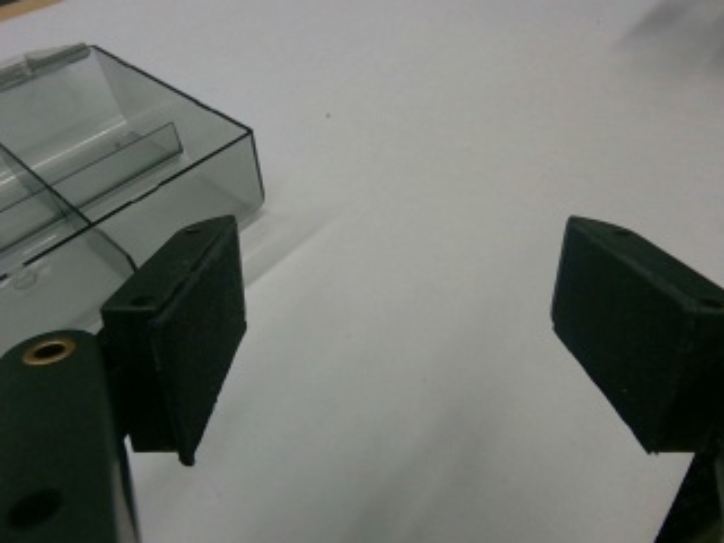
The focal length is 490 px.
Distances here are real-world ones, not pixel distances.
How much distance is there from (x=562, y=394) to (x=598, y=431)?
1.5 cm

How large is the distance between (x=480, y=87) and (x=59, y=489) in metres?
0.298

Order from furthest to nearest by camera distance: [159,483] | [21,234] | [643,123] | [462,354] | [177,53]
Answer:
[177,53] > [643,123] > [21,234] > [462,354] > [159,483]

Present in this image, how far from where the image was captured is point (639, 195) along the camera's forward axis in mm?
224

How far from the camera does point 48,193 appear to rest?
0.203 metres

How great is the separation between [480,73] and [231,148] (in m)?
0.193

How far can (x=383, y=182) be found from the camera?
239 millimetres

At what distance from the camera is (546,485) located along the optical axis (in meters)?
0.141

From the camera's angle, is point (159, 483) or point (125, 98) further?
point (125, 98)

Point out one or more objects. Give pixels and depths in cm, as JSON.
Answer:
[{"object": "box", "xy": [30, 213], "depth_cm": 22.3}]

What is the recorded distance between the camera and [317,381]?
0.549 ft

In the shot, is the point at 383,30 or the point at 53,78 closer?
the point at 53,78

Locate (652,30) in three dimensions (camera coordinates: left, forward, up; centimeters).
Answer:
(-20.4, 34.0, 16.9)

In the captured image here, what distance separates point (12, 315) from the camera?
5.78 inches

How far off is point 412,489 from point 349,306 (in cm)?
7.0

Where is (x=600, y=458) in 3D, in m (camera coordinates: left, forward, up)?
(-0.072, 0.146, -0.056)

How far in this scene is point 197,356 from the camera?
0.083 m

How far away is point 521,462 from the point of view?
0.479ft
